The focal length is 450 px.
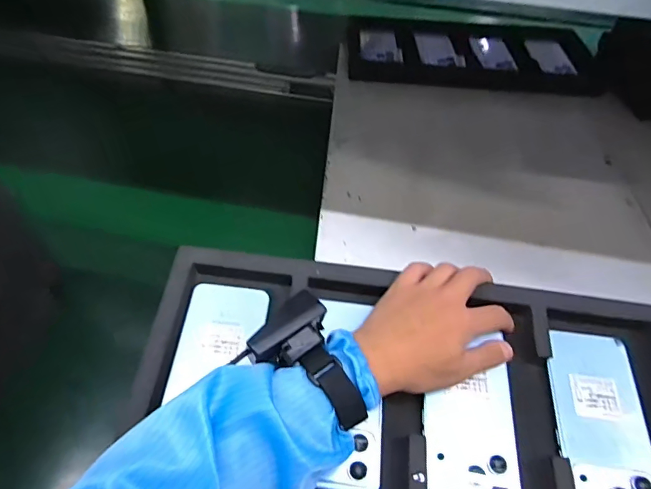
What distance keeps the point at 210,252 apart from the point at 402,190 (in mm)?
336

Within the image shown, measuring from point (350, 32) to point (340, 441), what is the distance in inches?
33.67

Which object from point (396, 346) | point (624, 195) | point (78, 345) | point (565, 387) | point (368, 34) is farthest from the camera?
point (368, 34)

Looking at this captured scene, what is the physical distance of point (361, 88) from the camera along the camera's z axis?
84.1 centimetres

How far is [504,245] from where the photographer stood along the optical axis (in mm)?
608

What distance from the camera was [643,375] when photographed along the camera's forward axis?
0.422m

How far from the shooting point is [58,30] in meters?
1.269

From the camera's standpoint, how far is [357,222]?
62.5cm

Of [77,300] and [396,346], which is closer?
[396,346]

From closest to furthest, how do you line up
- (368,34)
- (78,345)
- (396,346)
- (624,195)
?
(396,346), (78,345), (624,195), (368,34)

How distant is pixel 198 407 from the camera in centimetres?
29.3

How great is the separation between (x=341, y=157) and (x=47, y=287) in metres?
0.441

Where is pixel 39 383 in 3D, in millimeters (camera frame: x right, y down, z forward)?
(-296, 143, 449)

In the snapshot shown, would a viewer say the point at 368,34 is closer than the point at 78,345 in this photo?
No

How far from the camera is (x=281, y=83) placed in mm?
869

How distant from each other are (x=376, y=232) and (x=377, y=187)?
0.289 feet

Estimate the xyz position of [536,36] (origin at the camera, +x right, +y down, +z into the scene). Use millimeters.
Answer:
(426, -423, 947)

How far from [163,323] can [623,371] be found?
1.371ft

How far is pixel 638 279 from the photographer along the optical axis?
571mm

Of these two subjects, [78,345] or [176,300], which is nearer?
[176,300]

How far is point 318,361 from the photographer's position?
347 millimetres

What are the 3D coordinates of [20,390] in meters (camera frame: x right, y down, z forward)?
(-0.304, 0.145, 0.433)

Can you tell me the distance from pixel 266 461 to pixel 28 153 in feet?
3.287
